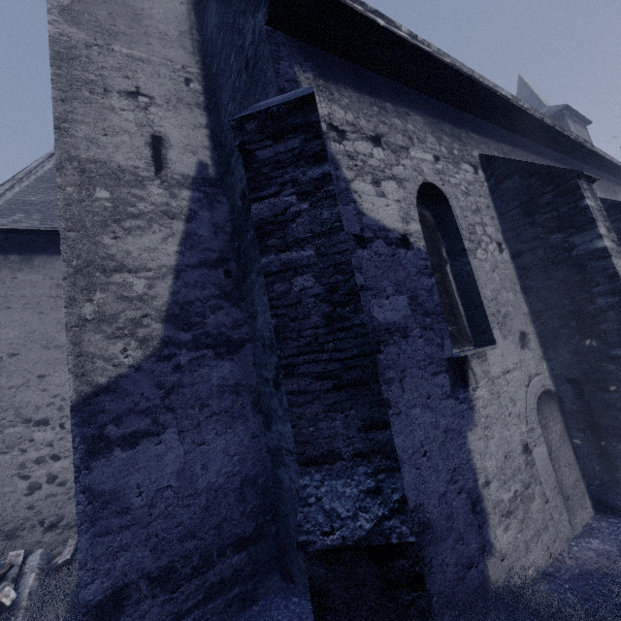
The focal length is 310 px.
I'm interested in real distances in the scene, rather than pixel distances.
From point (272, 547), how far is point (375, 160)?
573 cm

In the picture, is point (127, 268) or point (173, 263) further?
point (173, 263)

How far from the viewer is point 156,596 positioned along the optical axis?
12.4ft

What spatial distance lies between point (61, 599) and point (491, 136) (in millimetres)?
11076

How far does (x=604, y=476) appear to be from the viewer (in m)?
4.70

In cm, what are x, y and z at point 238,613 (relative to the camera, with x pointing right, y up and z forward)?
(-96, -404, 414)

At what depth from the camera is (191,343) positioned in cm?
475

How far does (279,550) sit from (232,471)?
4.53 ft

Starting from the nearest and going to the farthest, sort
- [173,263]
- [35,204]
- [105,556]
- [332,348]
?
[332,348] < [105,556] < [173,263] < [35,204]

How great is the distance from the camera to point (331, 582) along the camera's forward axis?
64.9 inches

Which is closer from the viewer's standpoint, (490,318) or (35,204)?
(490,318)

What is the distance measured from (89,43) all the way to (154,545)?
7.76m

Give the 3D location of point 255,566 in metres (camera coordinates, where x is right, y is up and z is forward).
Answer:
(-0.77, -3.61, 4.39)

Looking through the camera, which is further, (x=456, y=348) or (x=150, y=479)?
(x=456, y=348)

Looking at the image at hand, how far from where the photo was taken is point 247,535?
4.44 meters

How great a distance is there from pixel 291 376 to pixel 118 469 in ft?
11.1

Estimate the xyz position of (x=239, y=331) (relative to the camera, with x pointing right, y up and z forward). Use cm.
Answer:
(-119, -35, 517)

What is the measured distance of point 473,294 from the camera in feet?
15.8

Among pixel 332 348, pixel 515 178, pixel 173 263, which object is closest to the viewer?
pixel 332 348

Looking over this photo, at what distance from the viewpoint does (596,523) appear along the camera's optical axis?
14.9ft

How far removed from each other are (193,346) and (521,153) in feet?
26.0

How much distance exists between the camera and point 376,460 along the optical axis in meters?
1.85

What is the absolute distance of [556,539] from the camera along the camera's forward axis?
4.16 metres
